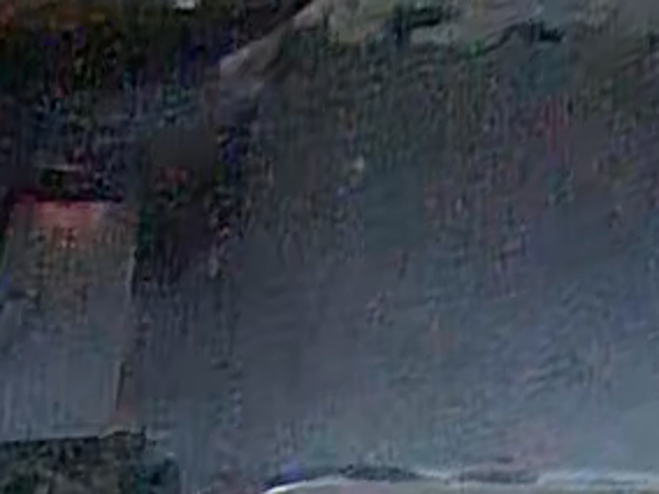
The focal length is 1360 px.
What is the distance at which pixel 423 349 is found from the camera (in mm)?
903

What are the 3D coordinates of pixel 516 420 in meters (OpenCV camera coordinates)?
(0.138, 0.128, 0.992)

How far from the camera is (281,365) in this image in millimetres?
888

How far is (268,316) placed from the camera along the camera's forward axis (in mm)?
862

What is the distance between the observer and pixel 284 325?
87.4cm

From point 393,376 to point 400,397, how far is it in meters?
0.022

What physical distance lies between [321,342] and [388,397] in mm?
82

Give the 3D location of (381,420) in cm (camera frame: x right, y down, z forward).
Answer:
(3.7, 12.3, 95.6)

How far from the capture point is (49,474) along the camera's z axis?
0.779m

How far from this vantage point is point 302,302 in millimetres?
860

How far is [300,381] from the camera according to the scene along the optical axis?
921 millimetres

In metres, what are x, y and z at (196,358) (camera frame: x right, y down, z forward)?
(-0.086, 0.072, 0.874)

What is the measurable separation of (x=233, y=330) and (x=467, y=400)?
0.195 meters

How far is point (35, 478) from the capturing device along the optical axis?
774 mm

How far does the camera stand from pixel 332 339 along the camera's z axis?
2.889 ft

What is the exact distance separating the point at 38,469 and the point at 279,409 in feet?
0.632
